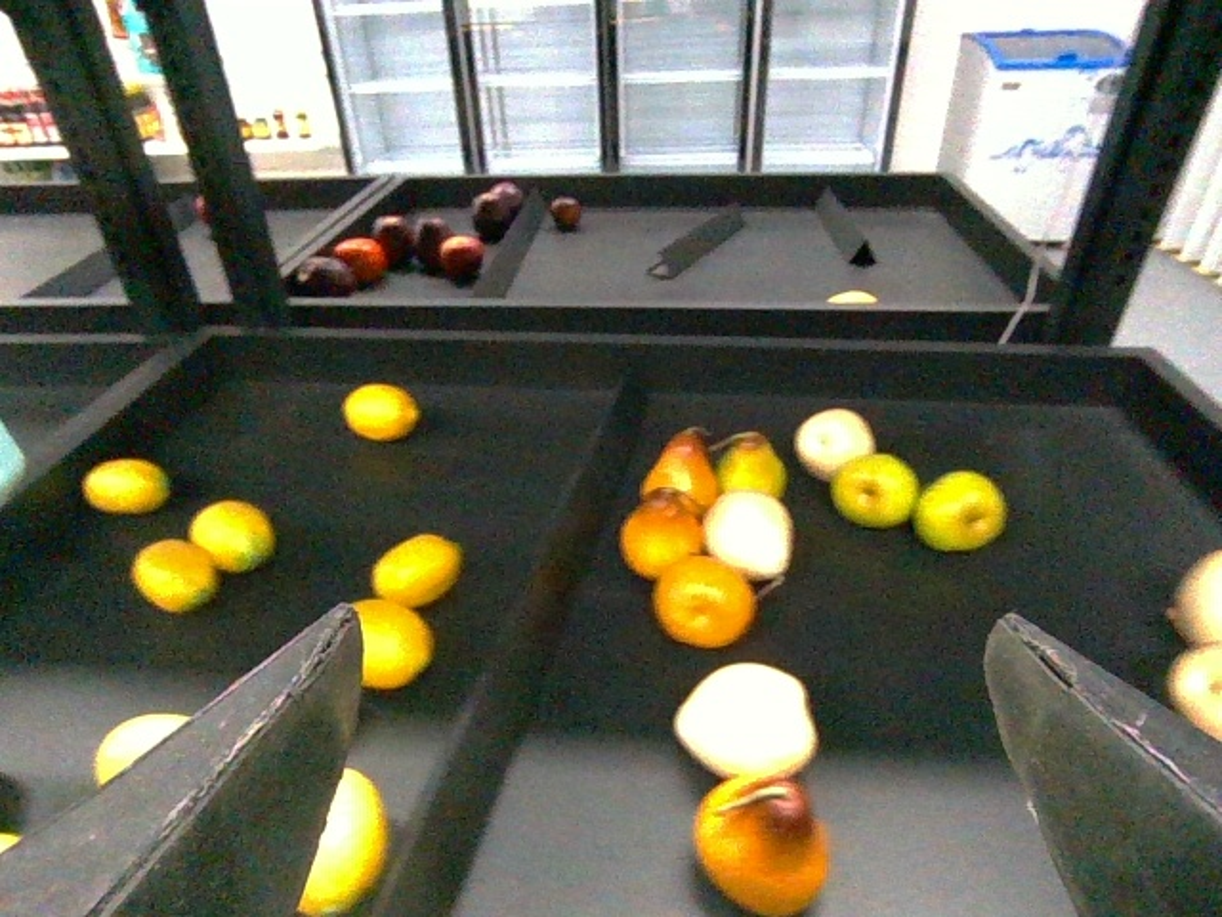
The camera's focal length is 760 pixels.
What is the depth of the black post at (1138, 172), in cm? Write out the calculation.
Actual span ≈ 7.8 cm
Opposite edges: (1101, 160), (1172, 183)
Span in the image = sqrt((1172 - 1101)^2 + (183 - 160)^2) = 75 px
Distance = focal length * actual span / span in the image = 760 * 7.8 / 75 = 79.0 cm
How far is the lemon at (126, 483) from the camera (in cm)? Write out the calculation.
Actual span ≈ 5.9 cm
Opposite edges: (126, 459), (126, 512)
Span in the image = 512 - 459 = 53 px
Distance = focal length * actual span / span in the image = 760 * 5.9 / 53 = 84.6 cm
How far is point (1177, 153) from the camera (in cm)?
82.1
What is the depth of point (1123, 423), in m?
0.906
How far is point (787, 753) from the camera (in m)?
0.503
